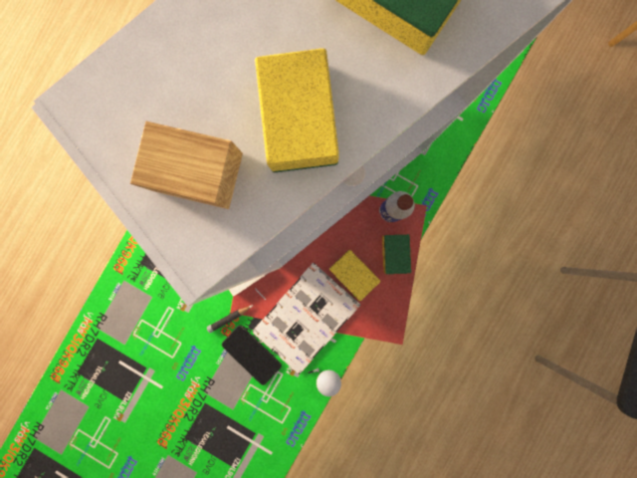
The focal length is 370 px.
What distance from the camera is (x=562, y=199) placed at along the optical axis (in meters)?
1.532

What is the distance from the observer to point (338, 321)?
2.847ft

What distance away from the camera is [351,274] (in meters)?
0.849

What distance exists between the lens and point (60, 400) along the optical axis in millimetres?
893

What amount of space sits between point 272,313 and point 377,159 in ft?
1.517

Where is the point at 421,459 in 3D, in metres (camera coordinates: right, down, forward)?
(0.427, 0.913, 1.524)

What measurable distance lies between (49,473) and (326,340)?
29.44 inches

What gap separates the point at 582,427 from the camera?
150.8 cm

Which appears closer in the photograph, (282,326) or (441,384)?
(282,326)

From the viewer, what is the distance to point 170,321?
0.890 m

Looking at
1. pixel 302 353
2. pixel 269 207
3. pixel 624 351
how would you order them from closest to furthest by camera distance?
pixel 269 207
pixel 302 353
pixel 624 351

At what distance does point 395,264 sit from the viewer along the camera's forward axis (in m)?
0.840

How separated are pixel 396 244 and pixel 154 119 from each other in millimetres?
628

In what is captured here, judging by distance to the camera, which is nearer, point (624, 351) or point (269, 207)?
point (269, 207)

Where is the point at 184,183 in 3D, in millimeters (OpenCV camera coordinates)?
(-99, -41, 272)

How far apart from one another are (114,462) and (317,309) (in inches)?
24.13

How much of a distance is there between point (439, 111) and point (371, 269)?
40.6 cm

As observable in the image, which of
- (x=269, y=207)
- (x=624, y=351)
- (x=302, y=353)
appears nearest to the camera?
(x=269, y=207)

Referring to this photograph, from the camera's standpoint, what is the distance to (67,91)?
314 mm

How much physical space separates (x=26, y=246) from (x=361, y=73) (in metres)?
1.838

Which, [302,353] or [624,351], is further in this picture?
[624,351]

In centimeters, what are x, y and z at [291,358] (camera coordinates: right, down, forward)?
(-6.5, 28.1, 86.9)

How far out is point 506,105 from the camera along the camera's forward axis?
5.079 feet
